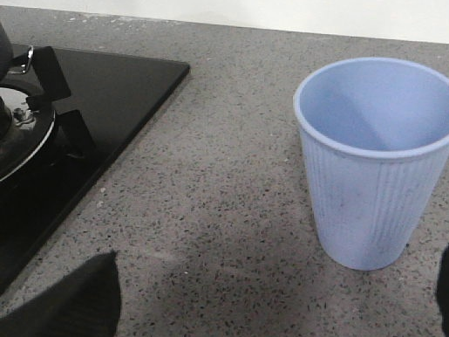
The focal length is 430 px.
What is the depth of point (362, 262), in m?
0.249
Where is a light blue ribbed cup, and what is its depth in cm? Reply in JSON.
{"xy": [382, 120], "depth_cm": 24.9}
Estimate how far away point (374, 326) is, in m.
0.234
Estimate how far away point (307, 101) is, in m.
0.219
